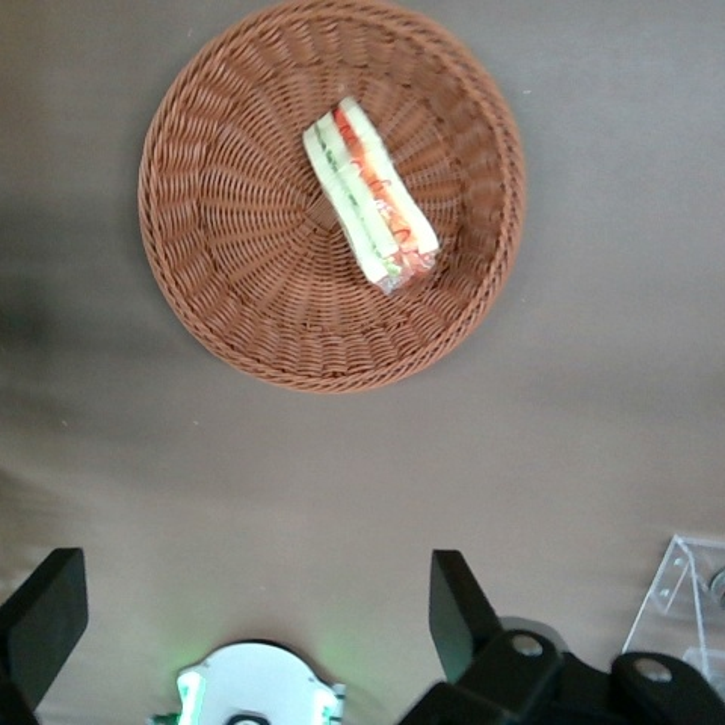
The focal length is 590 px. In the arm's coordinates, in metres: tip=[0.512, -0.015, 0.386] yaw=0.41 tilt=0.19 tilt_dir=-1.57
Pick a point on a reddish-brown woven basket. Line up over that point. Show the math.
Reddish-brown woven basket: at (252, 265)
Going straight down, the gripper lands at: (322, 287)
Gap right in the image ≈ -0.060 m
Gap up in the image ≈ 0.020 m
Image right, in the arm's axes = (cos(yaw), sin(yaw)) = (cos(0.41), sin(0.41)) = (0.917, 0.399)
Image up, in the arm's axes = (-sin(yaw), cos(yaw)) = (-0.399, 0.917)
Move = gap right · image right + gap up · image up = -0.060 · (0.917, 0.399) + 0.020 · (-0.399, 0.917) = (-0.063, -0.006) m
New position = tip + move = (0.512, -0.015) + (-0.063, -0.006) = (0.449, -0.021) m
Distance to move = √((-0.063)² + (-0.006)²) = 0.063 m
Lined up before the move (within 0.02 m)? 0.063 ≥ 0.02, so no
